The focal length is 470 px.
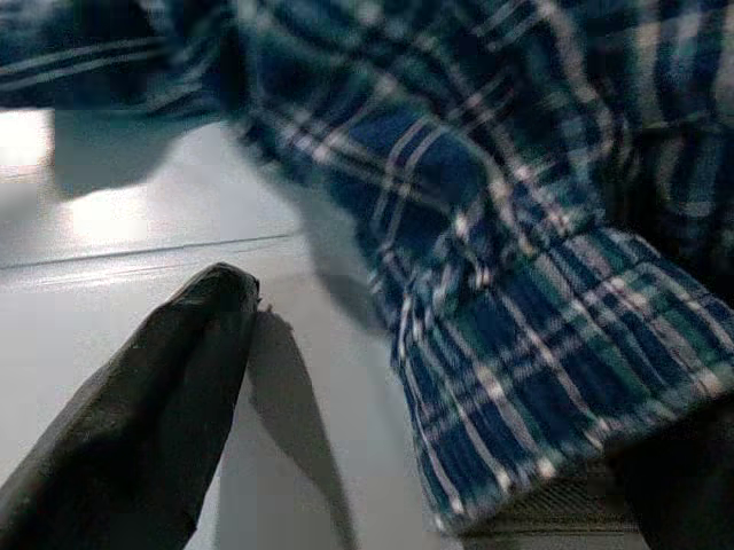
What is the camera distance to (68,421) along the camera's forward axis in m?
0.062

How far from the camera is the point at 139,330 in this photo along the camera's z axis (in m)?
0.072

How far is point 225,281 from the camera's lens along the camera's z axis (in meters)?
0.087
